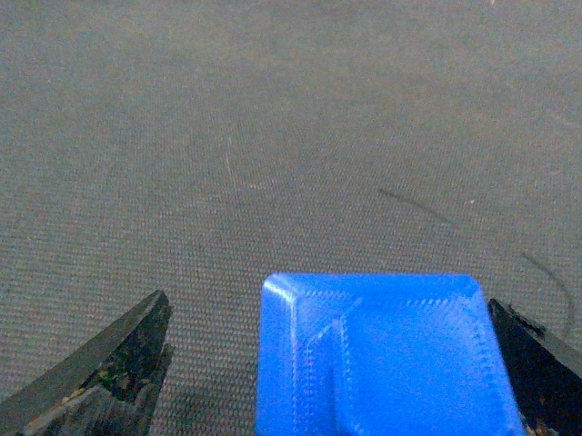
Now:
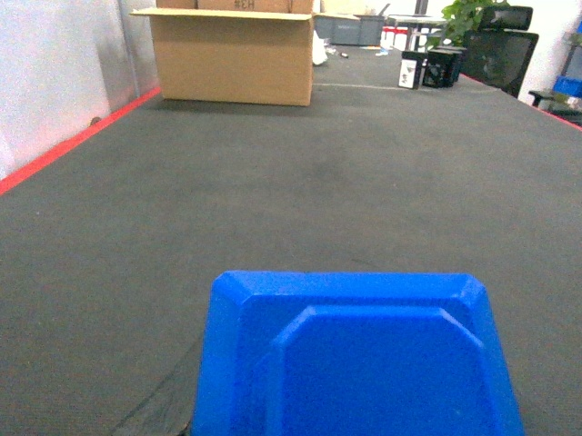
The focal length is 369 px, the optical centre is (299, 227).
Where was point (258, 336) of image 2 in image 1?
moved
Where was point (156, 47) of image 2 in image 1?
out of view
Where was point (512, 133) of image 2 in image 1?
out of view
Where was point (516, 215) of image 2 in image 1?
out of view
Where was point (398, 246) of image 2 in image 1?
[480, 163]
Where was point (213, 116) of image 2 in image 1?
out of view
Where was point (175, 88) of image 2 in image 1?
out of view
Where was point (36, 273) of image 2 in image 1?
out of view
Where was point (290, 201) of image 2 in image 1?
[243, 34]
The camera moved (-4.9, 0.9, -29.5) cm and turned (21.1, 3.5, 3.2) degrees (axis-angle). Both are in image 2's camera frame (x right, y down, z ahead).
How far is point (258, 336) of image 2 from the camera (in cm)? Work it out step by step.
In image 1: it moved, so can't triangulate
Depth: about 7.4 cm
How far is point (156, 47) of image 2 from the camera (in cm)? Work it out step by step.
In image 1: out of view, so can't triangulate
Depth: about 104.8 cm
